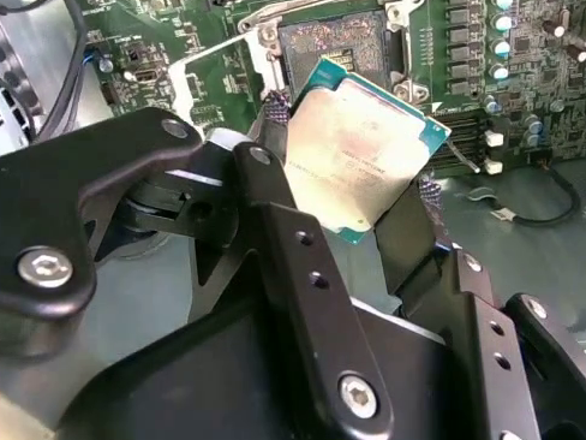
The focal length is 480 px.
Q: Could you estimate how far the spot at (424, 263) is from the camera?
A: Approximately 12.8 centimeters.
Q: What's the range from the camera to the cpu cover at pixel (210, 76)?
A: Roughly 28.2 centimeters from the viewpoint.
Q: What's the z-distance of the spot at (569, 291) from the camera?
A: 23.0 centimeters, roughly.
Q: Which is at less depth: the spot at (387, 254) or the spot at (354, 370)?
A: I'd say the spot at (354, 370).
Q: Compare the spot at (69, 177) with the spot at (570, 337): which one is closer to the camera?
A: The spot at (69, 177), I think.
